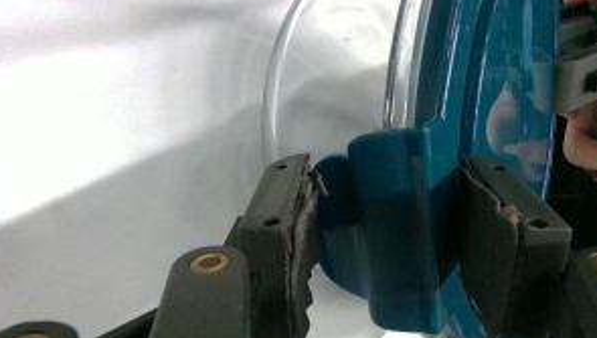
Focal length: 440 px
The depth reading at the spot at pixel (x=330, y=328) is 16.7 cm.
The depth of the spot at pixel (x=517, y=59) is 14.9 cm.
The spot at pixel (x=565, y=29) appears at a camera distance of 22.5 cm.
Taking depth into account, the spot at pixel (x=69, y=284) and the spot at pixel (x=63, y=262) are 0.6 cm apart.
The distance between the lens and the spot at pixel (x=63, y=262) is 12.0 cm.
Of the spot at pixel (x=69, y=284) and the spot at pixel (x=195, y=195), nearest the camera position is the spot at pixel (x=69, y=284).
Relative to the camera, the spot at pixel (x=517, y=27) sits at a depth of 14.2 cm.
